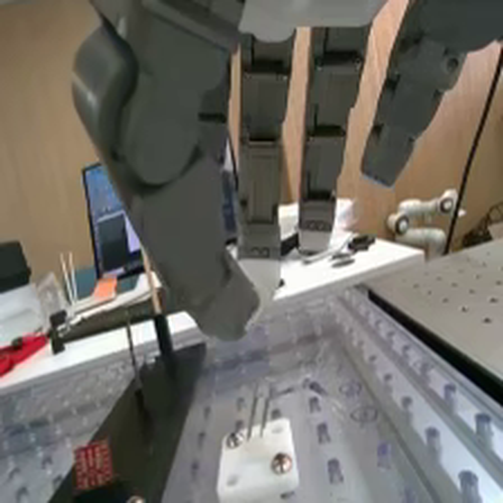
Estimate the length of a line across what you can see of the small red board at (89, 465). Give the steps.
Actual span ≈ 2.0 cm
Endpoints: (74, 468), (110, 463)
Span in the image = √((110 - 74)² + (468 - 463)²) = 36 px
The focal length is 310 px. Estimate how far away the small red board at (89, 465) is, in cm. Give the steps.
Distance from the camera = focal length · actual span / span in the image = 310 · 2.0 / 36 = 17.2 cm
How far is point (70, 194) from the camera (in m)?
2.764
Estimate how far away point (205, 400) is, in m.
0.236
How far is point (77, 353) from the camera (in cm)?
73.7
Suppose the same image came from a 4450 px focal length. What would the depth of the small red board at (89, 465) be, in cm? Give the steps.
Distance from the camera = focal length · actual span / span in the image = 4450 · 2.0 / 36 = 247.2 cm
